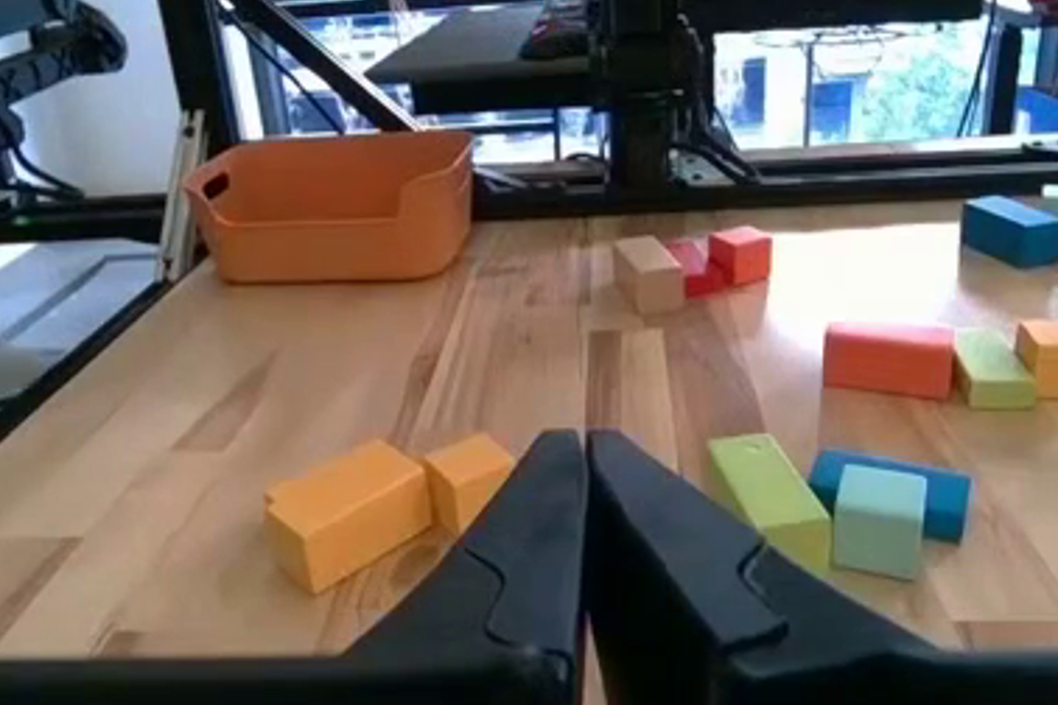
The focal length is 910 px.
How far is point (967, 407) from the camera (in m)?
0.44
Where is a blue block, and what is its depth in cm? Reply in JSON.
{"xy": [1011, 230], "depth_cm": 58.7}
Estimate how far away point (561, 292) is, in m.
0.61
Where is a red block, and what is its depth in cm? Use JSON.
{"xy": [883, 356], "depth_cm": 45.3}
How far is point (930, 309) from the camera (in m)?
0.54
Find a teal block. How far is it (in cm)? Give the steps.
Location: (883, 502)
Opposite edges: (874, 572), (883, 472)
Size in pixels = √((883 - 874)² + (572 - 472)²) = 100 px
True size ≈ 3.7 cm
Depth = focal length · true size / size in pixels = 910 · 3.7 / 100 = 33.7 cm
